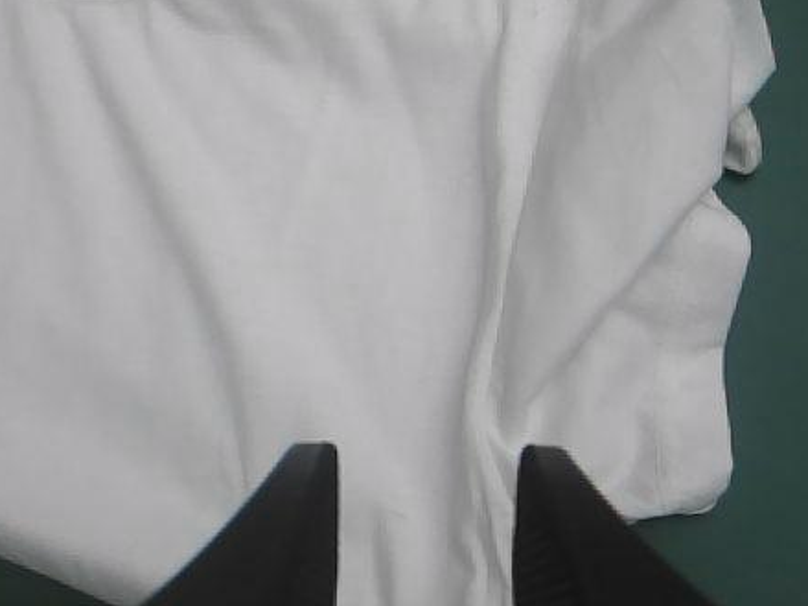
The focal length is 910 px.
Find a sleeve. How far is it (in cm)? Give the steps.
Position in the image: (628, 256)
Edges: (521, 208), (746, 232)
Size in pixels = sqrt((746 - 521)^2 + (232 - 208)^2) = 226 px
Real size: about 7.8 cm
Distance from the camera = focal length * real size / size in pixels = 910 * 7.8 / 226 = 31.4 cm
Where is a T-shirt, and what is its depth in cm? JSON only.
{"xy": [230, 166], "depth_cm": 35.2}
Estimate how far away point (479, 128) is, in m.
0.342
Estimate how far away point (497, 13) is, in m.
0.356
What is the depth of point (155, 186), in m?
0.354
